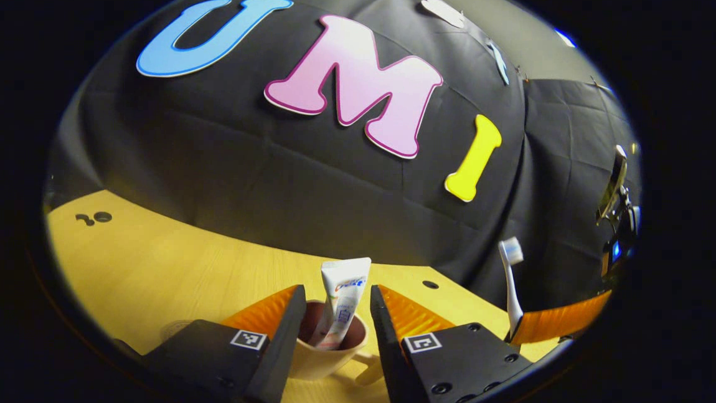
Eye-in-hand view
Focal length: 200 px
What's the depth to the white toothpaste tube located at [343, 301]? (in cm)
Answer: 12.9 centimeters
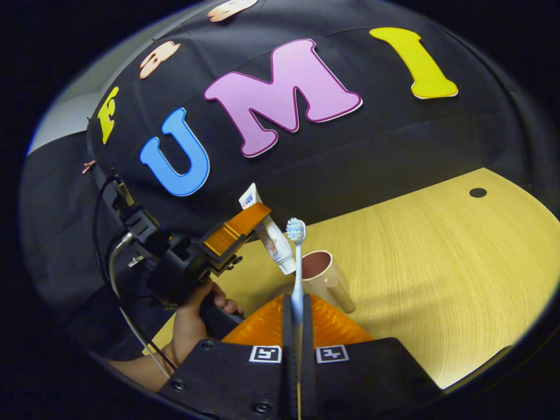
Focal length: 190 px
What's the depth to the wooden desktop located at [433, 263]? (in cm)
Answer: 21.9 centimeters
